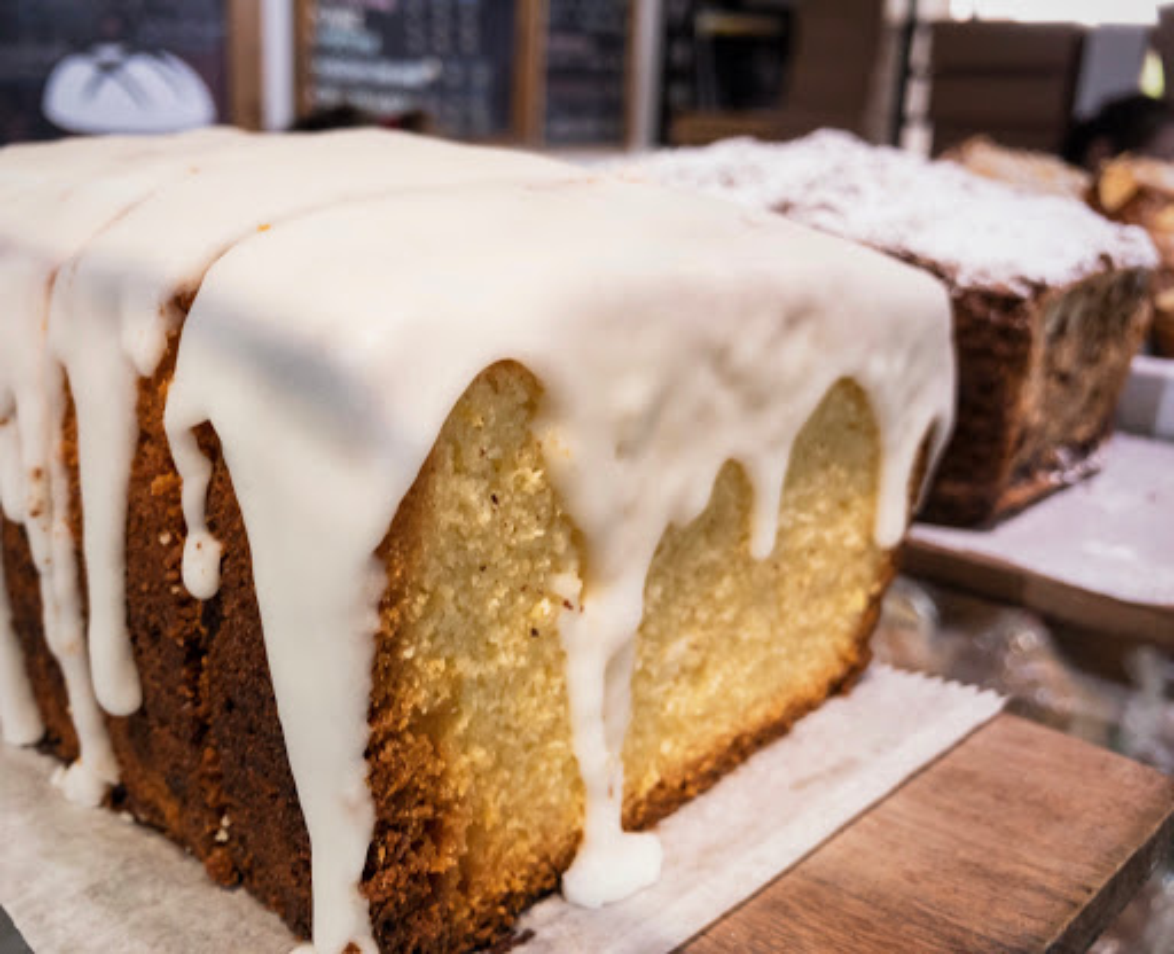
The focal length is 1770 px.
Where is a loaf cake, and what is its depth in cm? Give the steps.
Pixel: (994, 278)
Endpoints: (728, 141), (1113, 411)
Span in the image = √((1113 - 728)² + (411 - 141)²) = 470 px
True span ≈ 14.0 cm
Distance from the camera = focal length · true span / span in the image = 1770 · 14.0 / 470 = 52.7 cm
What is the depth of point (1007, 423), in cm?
51.7
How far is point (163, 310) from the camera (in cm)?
32.9
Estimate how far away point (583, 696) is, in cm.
34.7
